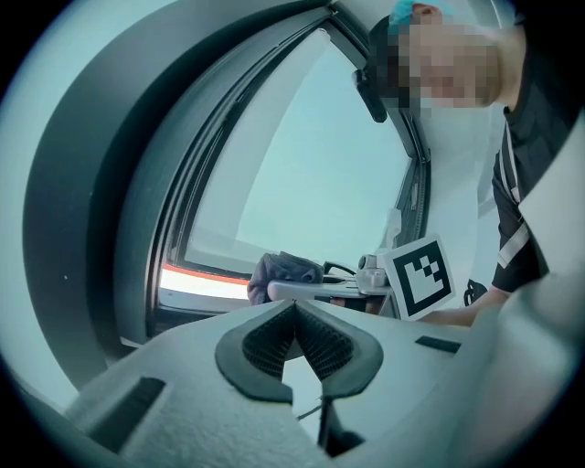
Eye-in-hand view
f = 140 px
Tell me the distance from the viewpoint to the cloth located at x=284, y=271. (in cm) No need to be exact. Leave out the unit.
15
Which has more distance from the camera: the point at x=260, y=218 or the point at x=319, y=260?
point at x=319, y=260
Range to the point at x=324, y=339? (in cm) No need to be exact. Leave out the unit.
7
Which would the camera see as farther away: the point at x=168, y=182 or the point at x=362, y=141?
point at x=362, y=141
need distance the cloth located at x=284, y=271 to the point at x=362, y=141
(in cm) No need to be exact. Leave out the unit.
50
